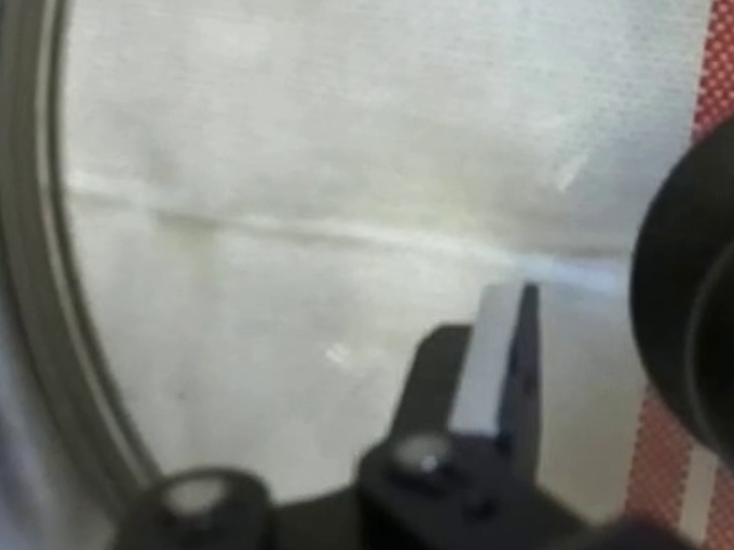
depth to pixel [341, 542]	11.6 centimeters
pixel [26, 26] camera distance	20.3 centimeters
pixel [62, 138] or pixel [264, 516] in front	pixel [264, 516]
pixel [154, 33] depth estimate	20.1 centimeters
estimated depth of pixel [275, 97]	20.0 centimeters
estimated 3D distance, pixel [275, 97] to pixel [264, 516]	10.1 centimeters
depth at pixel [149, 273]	21.6 centimeters
